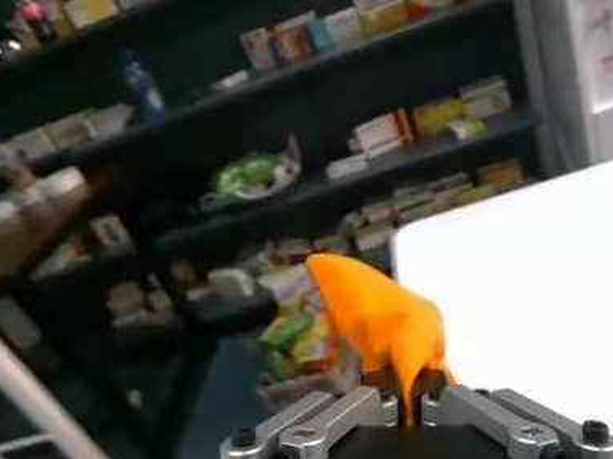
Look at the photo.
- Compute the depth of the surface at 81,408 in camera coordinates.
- It's roughly 2086 mm from the lens.
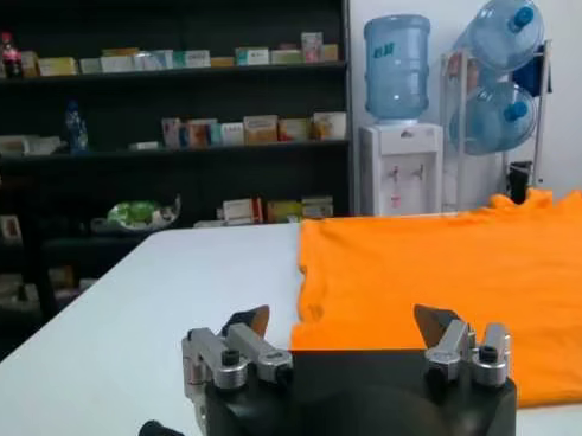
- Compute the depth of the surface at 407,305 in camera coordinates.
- It's roughly 379 mm from the lens.
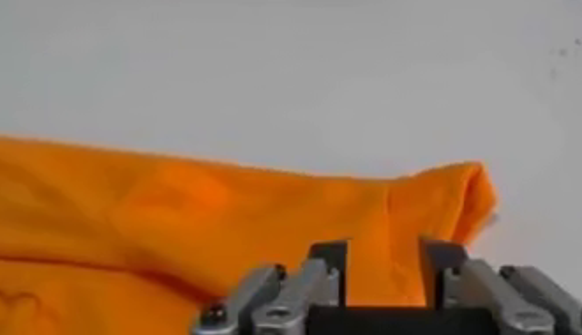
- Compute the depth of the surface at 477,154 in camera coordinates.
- It's roughly 389 mm from the lens.
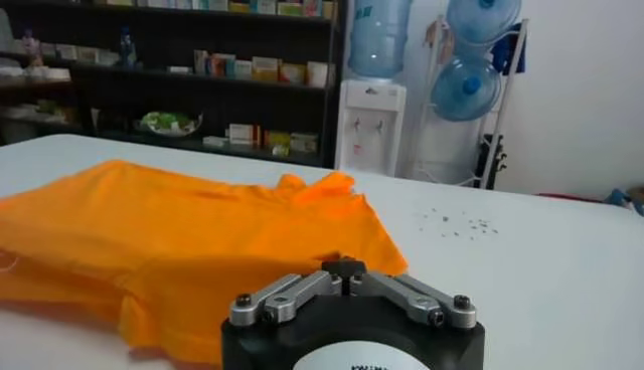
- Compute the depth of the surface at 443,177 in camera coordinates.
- It's roughly 1960 mm from the lens.
